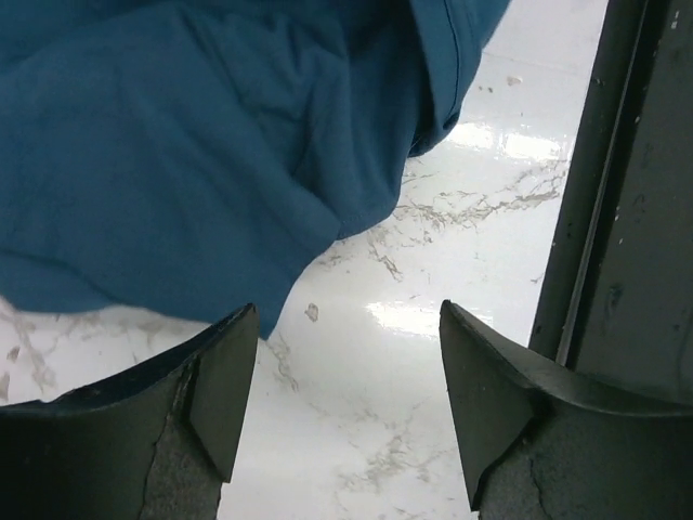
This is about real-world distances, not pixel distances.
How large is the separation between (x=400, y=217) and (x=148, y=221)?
0.136 m

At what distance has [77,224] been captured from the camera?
0.204m

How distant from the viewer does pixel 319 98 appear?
205 mm

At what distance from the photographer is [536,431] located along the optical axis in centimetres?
7.2

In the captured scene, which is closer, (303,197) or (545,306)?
(303,197)

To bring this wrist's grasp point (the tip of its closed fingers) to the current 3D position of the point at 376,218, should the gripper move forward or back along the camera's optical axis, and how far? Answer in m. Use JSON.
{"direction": "forward", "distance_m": 0.083}

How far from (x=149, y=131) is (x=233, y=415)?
0.435 feet

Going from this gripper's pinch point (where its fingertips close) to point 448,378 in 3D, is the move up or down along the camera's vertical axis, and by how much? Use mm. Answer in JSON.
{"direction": "down", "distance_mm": 19}

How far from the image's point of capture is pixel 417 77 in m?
0.204

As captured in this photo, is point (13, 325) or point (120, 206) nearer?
point (120, 206)

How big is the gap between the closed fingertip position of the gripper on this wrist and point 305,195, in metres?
0.079

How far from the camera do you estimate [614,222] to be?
265 millimetres

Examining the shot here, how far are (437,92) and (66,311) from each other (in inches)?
8.68

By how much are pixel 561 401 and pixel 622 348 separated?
25.2 cm

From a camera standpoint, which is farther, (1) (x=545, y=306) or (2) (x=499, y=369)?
(1) (x=545, y=306)

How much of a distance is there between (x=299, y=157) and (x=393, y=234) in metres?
0.074

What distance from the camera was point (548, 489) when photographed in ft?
0.225

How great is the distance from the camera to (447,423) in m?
0.273

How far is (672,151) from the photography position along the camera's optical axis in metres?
0.261

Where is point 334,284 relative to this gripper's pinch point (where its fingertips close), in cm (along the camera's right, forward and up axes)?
(-0.9, 10.5, 0.5)

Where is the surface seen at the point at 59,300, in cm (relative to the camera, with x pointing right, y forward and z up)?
(-15.4, 22.1, -2.0)

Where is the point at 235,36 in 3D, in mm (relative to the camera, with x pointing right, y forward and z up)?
(-52, 187, 100)

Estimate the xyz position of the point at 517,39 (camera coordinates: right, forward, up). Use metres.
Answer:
(0.096, 0.246, 0.130)

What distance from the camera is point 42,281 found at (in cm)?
21.6

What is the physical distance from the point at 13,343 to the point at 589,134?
36.5 centimetres

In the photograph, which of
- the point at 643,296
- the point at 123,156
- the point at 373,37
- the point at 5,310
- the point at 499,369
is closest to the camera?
the point at 499,369

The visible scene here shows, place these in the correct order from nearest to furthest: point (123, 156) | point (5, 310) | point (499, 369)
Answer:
point (499, 369) → point (123, 156) → point (5, 310)
